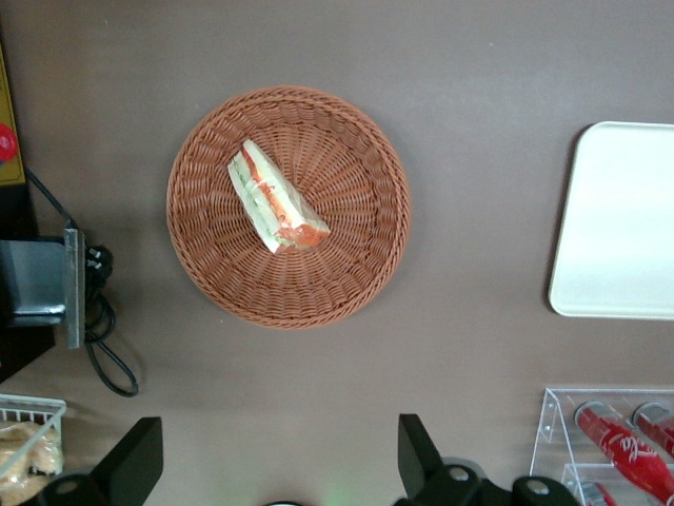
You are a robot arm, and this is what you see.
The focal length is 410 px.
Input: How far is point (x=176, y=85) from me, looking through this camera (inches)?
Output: Depth: 19.7 in.
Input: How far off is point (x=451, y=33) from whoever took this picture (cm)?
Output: It's about 48.8 cm away.
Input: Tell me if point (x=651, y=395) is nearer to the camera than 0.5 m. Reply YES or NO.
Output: NO
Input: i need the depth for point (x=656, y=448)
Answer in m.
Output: It's about 0.627 m away.
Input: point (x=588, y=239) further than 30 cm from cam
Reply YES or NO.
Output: YES
